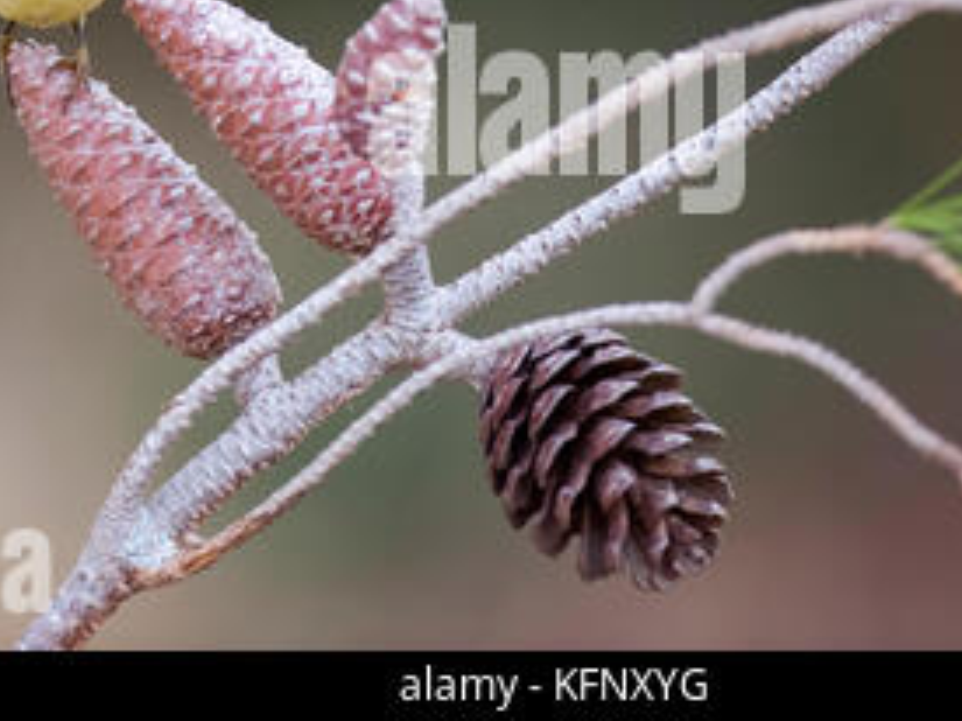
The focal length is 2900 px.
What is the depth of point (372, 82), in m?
0.590
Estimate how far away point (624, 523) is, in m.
0.619
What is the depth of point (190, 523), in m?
0.628
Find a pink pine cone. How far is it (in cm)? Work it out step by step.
Pixel: (145, 211)
Opposite edges: (12, 50), (246, 334)
Apparent span = sqrt((246 - 12)^2 + (334 - 50)^2) = 368 px
Real span ≈ 8.0 cm
Distance = focal length * real span / apparent span = 2900 * 8.0 / 368 = 63.0 cm
